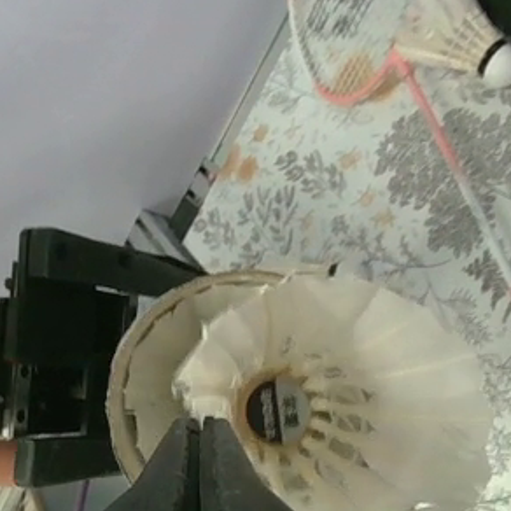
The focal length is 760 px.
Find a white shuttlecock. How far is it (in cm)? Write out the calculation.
Position in the image: (331, 368)
Endpoints: (246, 301), (468, 508)
Apparent size = √((468 − 246)² + (508 − 301)²) = 304 px
True size ≈ 6.8 cm
Depth = focal length × true size / apparent size = 760 × 6.8 / 304 = 17.0 cm
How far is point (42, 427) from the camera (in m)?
0.348
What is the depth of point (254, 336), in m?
0.176
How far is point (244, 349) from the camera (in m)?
0.176
